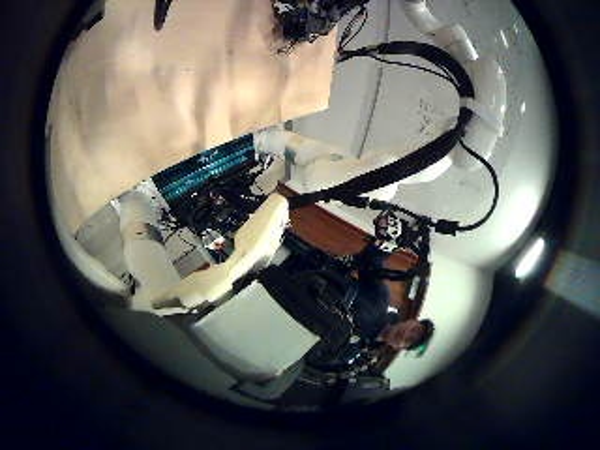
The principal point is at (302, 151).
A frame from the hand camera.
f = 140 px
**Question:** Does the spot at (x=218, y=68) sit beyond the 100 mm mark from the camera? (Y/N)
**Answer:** Y

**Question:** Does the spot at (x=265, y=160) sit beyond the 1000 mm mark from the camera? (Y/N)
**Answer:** N

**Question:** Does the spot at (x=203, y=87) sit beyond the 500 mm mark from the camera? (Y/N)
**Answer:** N

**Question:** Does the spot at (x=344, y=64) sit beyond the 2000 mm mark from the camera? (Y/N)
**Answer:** N

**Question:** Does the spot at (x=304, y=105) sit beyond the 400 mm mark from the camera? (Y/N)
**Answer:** Y

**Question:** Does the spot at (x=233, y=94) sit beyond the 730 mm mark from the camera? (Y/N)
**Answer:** N

